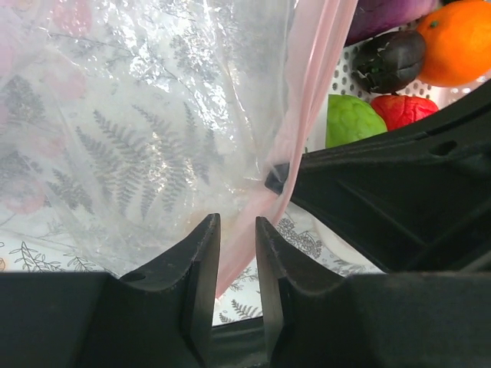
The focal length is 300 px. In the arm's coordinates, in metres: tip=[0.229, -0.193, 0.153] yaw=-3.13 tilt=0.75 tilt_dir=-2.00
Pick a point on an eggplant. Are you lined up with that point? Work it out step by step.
Eggplant: at (387, 63)
Spot straight below the gripper: (183, 176)
Gap right in the picture: about 0.169 m
Gap up in the picture: about 0.100 m
Picture right, in the arm's axes = (cos(yaw), sin(yaw)) = (cos(-3.13), sin(-3.13)) = (-1.000, -0.012)
Picture up, in the arm's axes = (-sin(yaw), cos(yaw)) = (0.012, -1.000)
Move = gap right * picture right + gap up * picture up = 0.169 * (-1.000, -0.012) + 0.100 * (0.012, -1.000) = (-0.168, -0.102) m
New position = tip + move = (0.229, -0.193) + (-0.168, -0.102) = (0.061, -0.295) m
Distance to move = sqrt((-0.168)^2 + (-0.102)^2) = 0.197 m
Lined up (within 0.02 m)? 0.197 >= 0.02, so no
